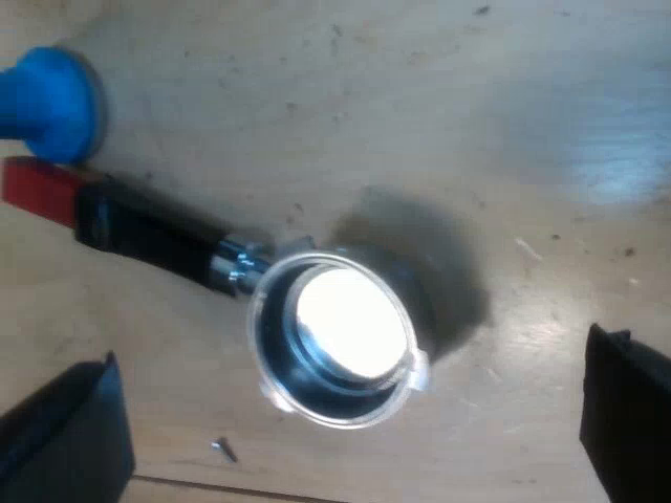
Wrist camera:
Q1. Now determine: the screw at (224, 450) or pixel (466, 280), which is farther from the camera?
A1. The screw at (224, 450)

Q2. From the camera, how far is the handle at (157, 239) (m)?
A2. 0.251 metres

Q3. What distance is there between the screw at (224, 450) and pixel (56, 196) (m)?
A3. 0.134 metres

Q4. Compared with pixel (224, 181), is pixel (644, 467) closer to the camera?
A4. Yes

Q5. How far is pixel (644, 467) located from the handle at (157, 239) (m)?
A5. 0.201 metres

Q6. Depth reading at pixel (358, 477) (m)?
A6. 0.261 metres

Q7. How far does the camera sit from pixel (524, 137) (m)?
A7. 0.200 metres

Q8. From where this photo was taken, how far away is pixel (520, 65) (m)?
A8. 0.196 metres

